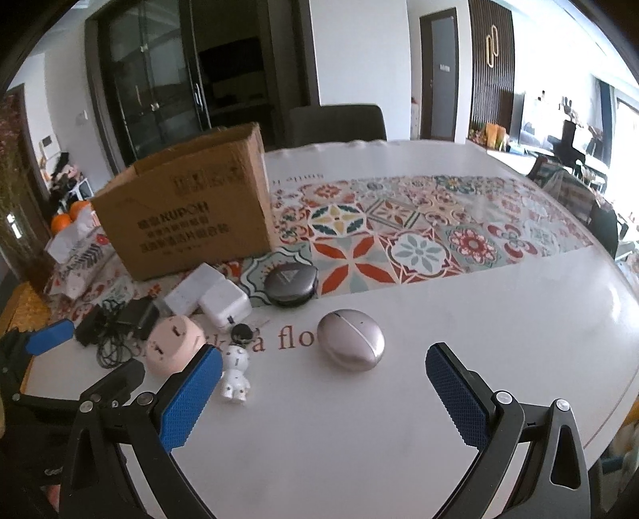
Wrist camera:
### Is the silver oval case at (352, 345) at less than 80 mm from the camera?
no

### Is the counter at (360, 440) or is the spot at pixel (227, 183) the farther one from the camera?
the spot at pixel (227, 183)

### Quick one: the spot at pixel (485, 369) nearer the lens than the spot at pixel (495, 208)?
yes

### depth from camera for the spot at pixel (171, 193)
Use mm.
around 228 mm

